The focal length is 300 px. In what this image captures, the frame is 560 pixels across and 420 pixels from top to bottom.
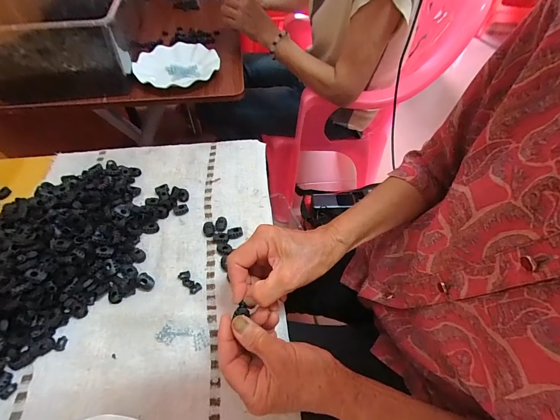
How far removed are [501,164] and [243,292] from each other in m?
0.261

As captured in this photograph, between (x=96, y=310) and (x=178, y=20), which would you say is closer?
(x=96, y=310)

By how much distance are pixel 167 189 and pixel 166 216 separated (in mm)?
53

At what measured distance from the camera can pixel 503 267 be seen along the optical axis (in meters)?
0.233

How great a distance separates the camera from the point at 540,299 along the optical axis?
20.8cm

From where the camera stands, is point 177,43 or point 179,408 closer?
point 179,408

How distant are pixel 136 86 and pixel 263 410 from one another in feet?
2.006

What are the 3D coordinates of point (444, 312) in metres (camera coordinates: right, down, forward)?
(0.161, 0.100, 0.290)

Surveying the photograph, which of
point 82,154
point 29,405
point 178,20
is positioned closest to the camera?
point 29,405

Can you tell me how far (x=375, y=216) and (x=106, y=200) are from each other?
1.247 feet

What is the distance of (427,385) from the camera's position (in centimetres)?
34.5

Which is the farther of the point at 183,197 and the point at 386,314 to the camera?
the point at 183,197

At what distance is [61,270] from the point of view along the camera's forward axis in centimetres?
36.5

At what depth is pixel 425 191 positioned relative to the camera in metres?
0.367

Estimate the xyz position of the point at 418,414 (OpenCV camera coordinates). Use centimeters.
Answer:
(12.6, 18.7, 27.1)

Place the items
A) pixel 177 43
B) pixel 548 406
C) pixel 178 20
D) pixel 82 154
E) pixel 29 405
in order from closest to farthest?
pixel 548 406 → pixel 29 405 → pixel 82 154 → pixel 177 43 → pixel 178 20

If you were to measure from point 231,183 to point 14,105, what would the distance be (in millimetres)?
483

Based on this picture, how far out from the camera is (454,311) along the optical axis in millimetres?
283

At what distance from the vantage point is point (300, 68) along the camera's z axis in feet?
2.164

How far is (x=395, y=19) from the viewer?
55.4 centimetres

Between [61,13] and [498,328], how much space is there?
109.2cm

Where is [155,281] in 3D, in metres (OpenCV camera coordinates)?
(-0.165, 0.094, 0.391)

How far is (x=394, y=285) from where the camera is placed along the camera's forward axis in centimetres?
36.3
